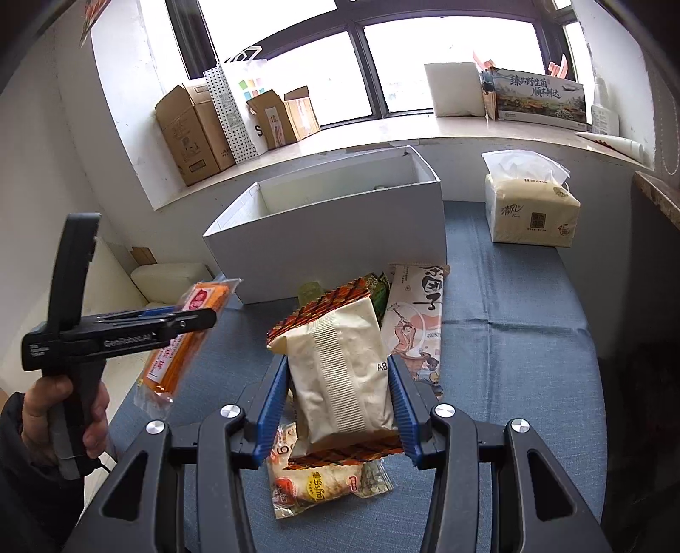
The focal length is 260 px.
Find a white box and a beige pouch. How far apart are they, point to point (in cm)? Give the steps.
White box: pixel (329, 223), depth ≈ 27.3 cm
Beige pouch: pixel (336, 354), depth ≈ 11.3 cm
Gap across the image ≈ 10.2 cm
Depth gap = 27.3 - 11.3 = 16.0 cm
Straight-line distance = √(gap across the image² + depth gap²) = √(10.2² + 16.0²) = 19.0 cm
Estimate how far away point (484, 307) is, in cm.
25.0
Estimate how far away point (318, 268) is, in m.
0.315
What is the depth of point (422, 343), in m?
0.216
